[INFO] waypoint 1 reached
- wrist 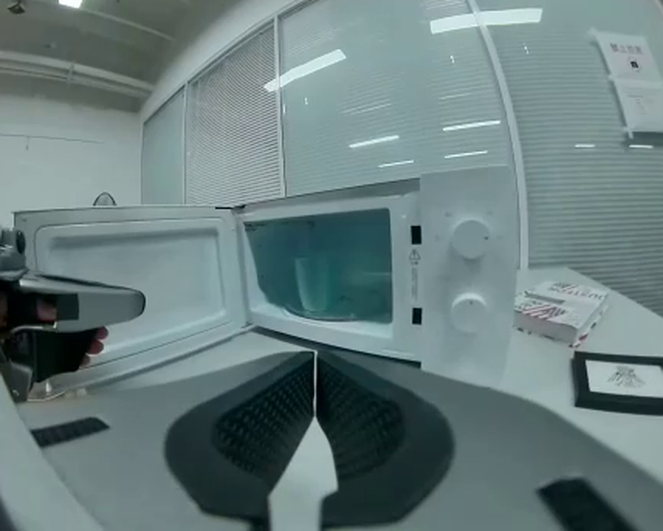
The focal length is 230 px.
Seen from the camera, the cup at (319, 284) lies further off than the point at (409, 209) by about 126 millimetres.
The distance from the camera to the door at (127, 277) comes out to 268 millimetres.
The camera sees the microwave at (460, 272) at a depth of 227 millimetres.
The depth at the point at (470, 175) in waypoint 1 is 204 millimetres.
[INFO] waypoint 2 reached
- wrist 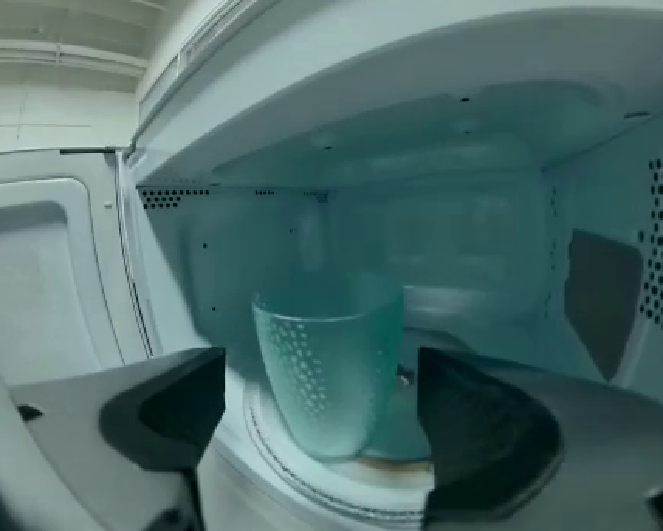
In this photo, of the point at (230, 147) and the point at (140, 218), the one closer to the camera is the point at (230, 147).
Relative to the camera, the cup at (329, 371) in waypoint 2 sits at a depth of 91 millimetres.
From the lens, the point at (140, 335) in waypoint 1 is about 285 millimetres away.
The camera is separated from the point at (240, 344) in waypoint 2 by 231 millimetres.
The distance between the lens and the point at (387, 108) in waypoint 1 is 864 millimetres.
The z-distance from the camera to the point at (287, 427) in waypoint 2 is 141 millimetres.
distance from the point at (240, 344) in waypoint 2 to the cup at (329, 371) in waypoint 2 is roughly 173 millimetres
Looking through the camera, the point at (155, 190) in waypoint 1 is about 1949 millimetres away.
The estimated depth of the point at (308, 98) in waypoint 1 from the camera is 1020 millimetres.
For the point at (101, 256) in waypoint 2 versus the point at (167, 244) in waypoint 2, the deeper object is the point at (167, 244) in waypoint 2.
